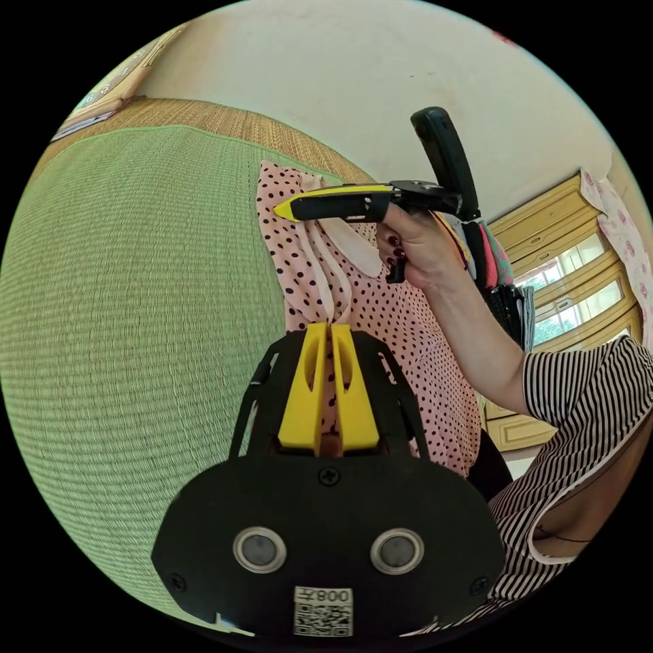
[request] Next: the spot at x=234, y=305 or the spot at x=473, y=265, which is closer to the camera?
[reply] The spot at x=234, y=305
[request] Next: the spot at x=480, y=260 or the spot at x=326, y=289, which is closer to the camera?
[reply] The spot at x=326, y=289
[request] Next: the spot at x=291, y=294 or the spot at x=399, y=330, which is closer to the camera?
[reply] The spot at x=291, y=294
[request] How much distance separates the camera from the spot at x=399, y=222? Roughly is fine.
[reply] 155 millimetres
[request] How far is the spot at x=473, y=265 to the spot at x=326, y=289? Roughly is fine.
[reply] 1132 millimetres
